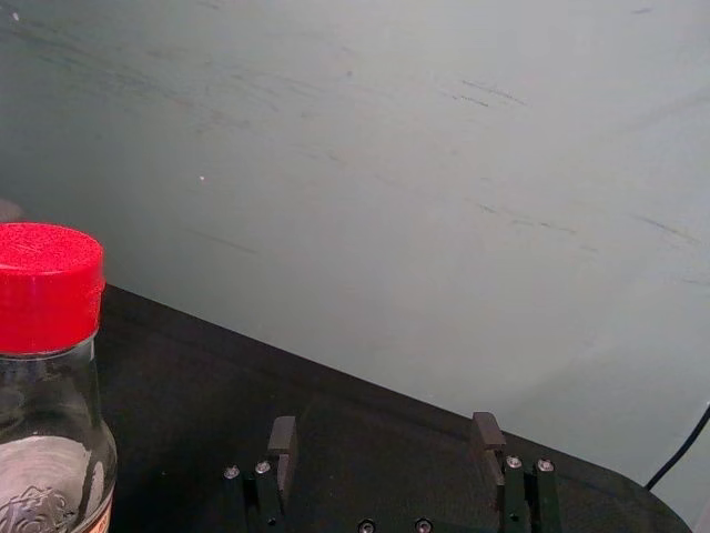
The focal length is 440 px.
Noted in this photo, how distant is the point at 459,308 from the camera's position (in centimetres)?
66.7

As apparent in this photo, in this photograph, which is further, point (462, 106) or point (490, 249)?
point (490, 249)

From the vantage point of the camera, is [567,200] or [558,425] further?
[558,425]

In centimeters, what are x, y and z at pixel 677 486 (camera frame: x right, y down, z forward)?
(52.3, 35.6, 70.3)

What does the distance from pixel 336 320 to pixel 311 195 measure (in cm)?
20.5

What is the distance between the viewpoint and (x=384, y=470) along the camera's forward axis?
12.10 inches

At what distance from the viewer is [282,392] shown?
1.139ft

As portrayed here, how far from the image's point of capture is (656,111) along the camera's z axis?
535mm

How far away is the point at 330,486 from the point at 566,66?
0.55 m

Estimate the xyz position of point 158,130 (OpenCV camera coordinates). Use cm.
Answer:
(-29.6, -20.7, 65.4)

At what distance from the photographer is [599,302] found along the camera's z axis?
624 mm

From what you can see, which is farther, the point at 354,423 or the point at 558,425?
the point at 558,425

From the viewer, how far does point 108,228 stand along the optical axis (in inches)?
28.54

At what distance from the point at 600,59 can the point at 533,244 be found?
243mm

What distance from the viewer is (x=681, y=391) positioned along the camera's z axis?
0.65 metres

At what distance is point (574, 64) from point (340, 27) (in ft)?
0.98

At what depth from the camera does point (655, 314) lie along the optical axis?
61.5cm
